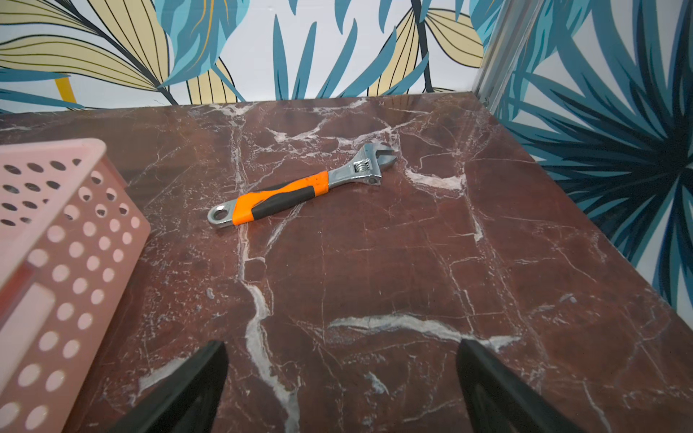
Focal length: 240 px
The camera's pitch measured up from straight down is 40°.
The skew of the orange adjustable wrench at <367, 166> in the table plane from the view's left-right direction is 32°.
